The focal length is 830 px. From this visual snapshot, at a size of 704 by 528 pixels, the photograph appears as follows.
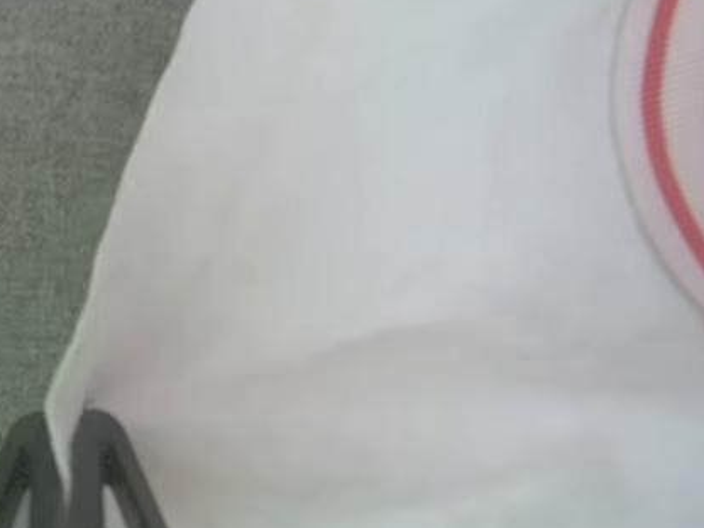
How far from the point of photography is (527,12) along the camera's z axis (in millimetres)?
159

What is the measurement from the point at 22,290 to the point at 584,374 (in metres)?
0.099

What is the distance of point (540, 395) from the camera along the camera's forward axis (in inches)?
6.23

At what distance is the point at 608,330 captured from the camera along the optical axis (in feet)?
0.541

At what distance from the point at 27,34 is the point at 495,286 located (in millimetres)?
93

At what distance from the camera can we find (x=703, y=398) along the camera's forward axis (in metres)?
0.171

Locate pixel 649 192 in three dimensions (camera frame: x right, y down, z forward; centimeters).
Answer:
(4.9, -1.2, 16.8)

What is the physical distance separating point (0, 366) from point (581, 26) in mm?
117

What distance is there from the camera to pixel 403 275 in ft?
0.487

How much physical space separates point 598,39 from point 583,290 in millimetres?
43

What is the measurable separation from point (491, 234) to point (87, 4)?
0.081 meters

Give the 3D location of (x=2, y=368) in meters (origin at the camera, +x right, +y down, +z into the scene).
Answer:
(-0.060, 0.018, 0.137)

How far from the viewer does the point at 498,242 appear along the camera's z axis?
0.157 m

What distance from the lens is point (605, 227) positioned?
0.166m

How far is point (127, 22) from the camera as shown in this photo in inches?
5.79

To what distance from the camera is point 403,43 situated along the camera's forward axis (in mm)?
150

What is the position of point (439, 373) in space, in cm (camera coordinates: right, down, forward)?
(1.4, 1.8, 15.1)

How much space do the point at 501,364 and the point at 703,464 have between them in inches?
1.67
